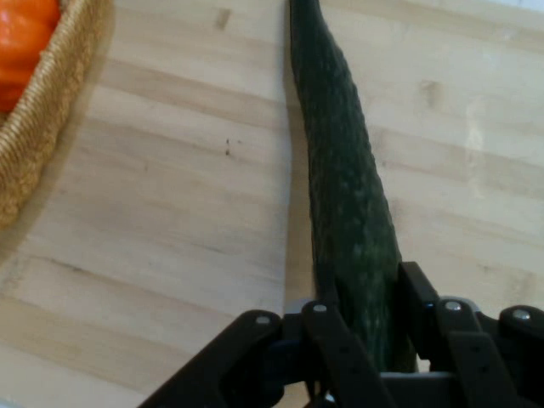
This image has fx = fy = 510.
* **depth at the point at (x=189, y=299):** 27 centimeters
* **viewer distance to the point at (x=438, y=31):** 36 centimeters
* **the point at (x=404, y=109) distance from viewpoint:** 33 centimeters
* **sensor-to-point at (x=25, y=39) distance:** 26 centimeters
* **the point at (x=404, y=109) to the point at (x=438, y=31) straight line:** 7 centimeters
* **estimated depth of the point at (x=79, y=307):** 27 centimeters
